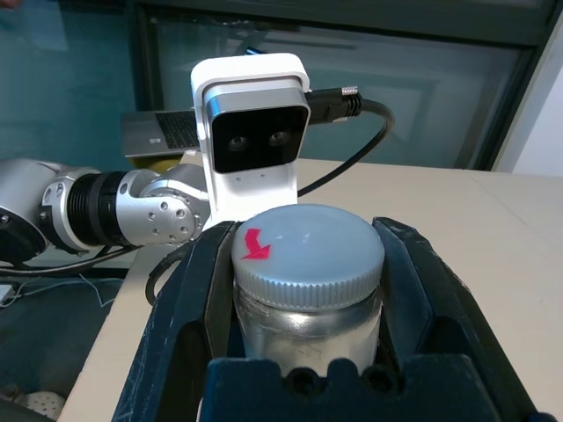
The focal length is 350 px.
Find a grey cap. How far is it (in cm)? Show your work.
Position in the image: (310, 258)
Endpoints: (232, 258), (383, 258)
Size in the image = 383 - 232 = 151 px
Actual size ≈ 4.5 cm
Depth = focal length · actual size / size in the image = 350 · 4.5 / 151 = 10.4 cm
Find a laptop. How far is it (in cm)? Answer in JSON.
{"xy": [151, 134], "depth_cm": 74.9}
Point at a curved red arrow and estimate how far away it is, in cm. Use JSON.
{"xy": [257, 252], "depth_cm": 10.5}
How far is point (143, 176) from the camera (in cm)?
28.2
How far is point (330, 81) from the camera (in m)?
1.271
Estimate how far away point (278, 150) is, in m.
0.186
